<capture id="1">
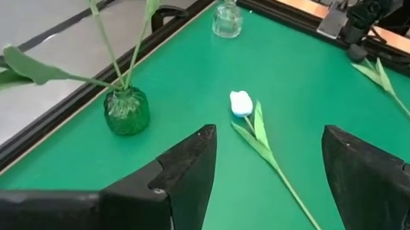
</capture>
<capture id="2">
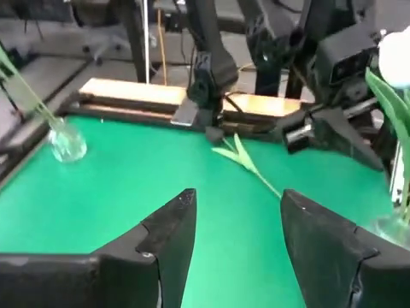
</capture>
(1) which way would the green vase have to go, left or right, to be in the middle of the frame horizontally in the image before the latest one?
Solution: right
